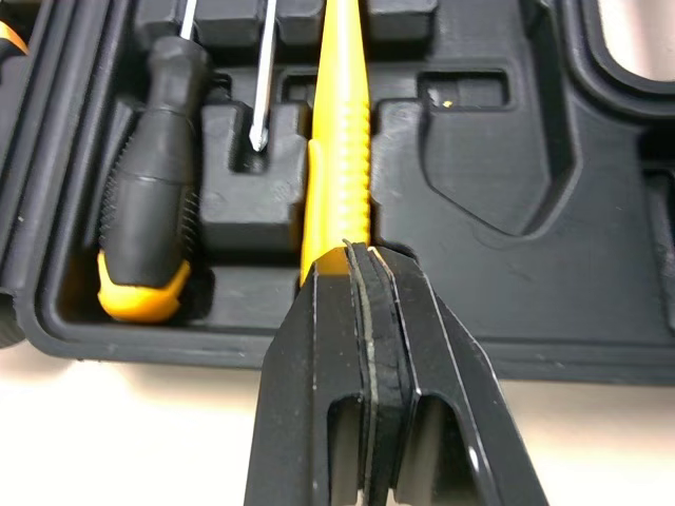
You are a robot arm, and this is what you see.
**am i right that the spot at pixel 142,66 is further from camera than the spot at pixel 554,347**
yes

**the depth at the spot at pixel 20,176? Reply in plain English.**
The camera is 110 millimeters from the spot at pixel 20,176.

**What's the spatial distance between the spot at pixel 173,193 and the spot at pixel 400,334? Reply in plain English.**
Looks like 74 millimeters.

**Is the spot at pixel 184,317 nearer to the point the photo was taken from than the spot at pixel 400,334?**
no

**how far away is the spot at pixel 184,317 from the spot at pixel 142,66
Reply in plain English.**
Just about 82 millimeters.

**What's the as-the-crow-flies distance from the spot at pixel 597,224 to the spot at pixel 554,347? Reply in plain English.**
They're about 35 millimeters apart.

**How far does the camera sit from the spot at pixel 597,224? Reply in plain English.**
102 millimeters, roughly.

